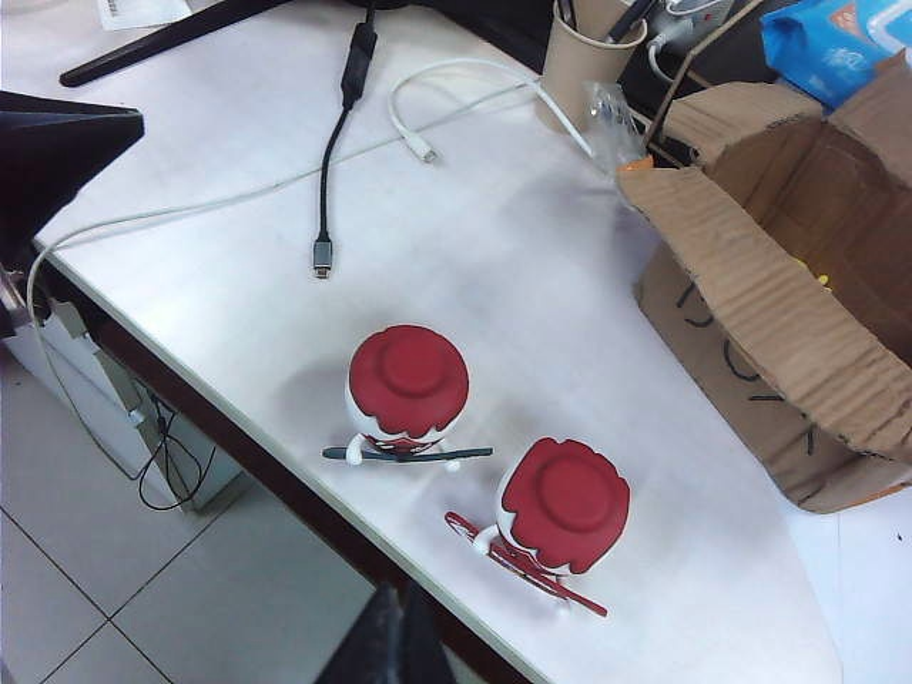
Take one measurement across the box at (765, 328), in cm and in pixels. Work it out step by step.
Physical size ≈ 24.4 cm
Opposite edges: (765, 84), (765, 465)
Apparent size = 465 - 84 = 381 px
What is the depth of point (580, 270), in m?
0.489
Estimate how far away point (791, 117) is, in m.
0.396
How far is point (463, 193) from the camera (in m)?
0.512
